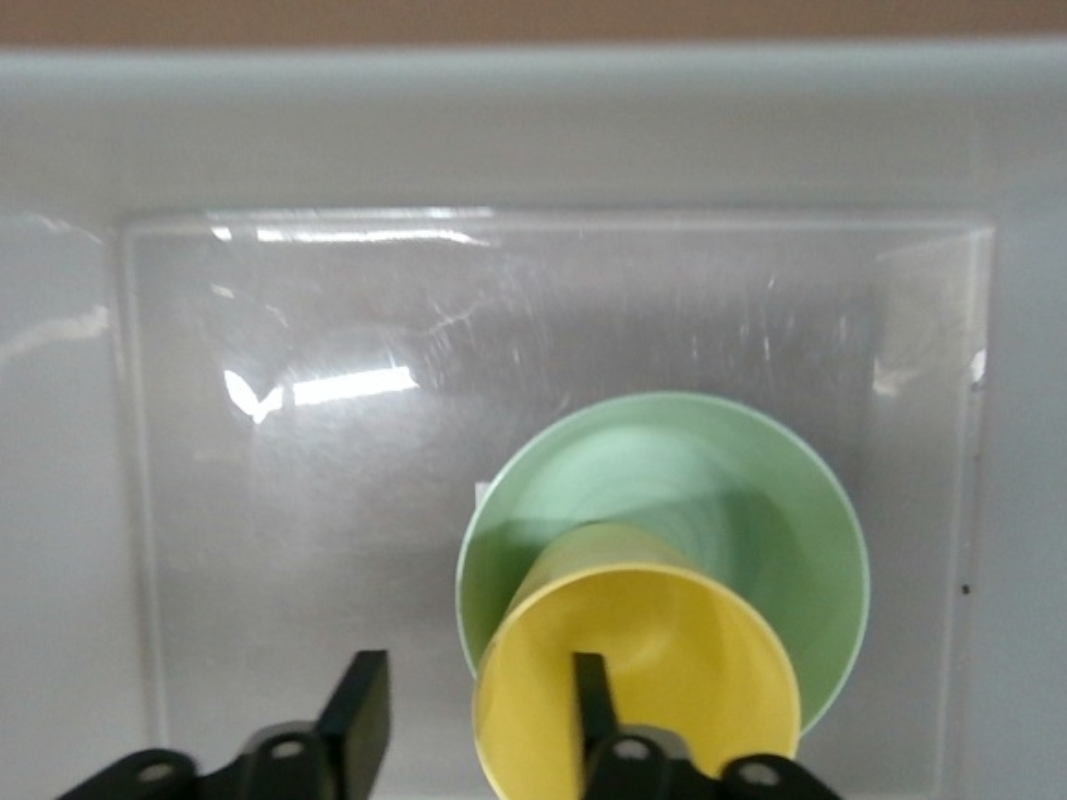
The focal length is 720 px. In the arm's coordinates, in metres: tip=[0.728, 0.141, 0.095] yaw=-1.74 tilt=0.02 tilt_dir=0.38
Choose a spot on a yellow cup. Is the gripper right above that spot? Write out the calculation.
Yellow cup: at (636, 692)
Going straight down, the gripper lands at: (480, 700)
Offset right in the picture ≈ 0.047 m
Offset up in the picture ≈ -0.023 m
Picture right, in the arm's axes = (cos(yaw), sin(yaw)) = (cos(-1.74), sin(-1.74)) = (-0.168, -0.986)
Picture up, in the arm's axes = (-sin(yaw), cos(yaw)) = (0.986, -0.168)
Move = offset right · picture right + offset up · picture up = 0.047 · (-0.168, -0.986) + (-0.023) · (0.986, -0.168) = (-0.031, -0.042) m
Target = tip + move = (0.728, 0.141) + (-0.031, -0.042) = (0.697, 0.099) m
Length of the move = √((-0.031)² + (-0.042)²) = 0.052 m
Lined up (within 0.02 m)? 0.052 ≥ 0.02, so no
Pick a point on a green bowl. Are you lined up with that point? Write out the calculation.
Green bowl: at (721, 518)
Going straight down, the gripper lands at: (480, 700)
Offset right in the picture ≈ 0.079 m
Offset up in the picture ≈ 0.031 m
Picture right, in the arm's axes = (cos(yaw), sin(yaw)) = (cos(-1.74), sin(-1.74)) = (-0.168, -0.986)
Picture up, in the arm's axes = (-sin(yaw), cos(yaw)) = (0.986, -0.168)
Move = offset right · picture right + offset up · picture up = 0.079 · (-0.168, -0.986) + 0.031 · (0.986, -0.168) = (0.017, -0.083) m
Target = tip + move = (0.728, 0.141) + (0.017, -0.083) = (0.745, 0.058) m
Length of the move = √(0.017² + (-0.083)²) = 0.085 m
Lined up (within 0.02 m)? 0.085 ≥ 0.02, so no
